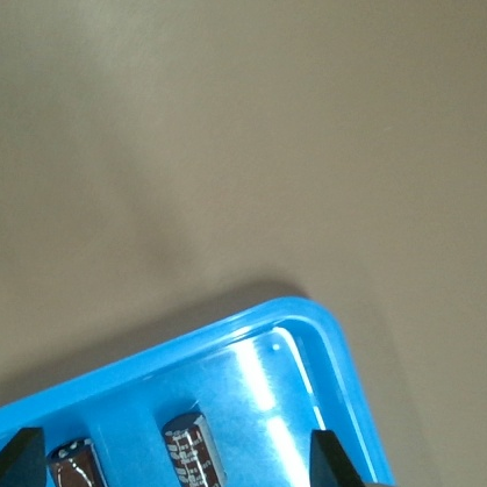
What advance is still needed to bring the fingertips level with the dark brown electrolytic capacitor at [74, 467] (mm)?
It's 98 mm.

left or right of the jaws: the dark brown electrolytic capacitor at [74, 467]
Left, judging by the image.

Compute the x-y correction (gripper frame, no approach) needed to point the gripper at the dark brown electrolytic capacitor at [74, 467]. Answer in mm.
Go 68 mm to the left and 56 mm down.

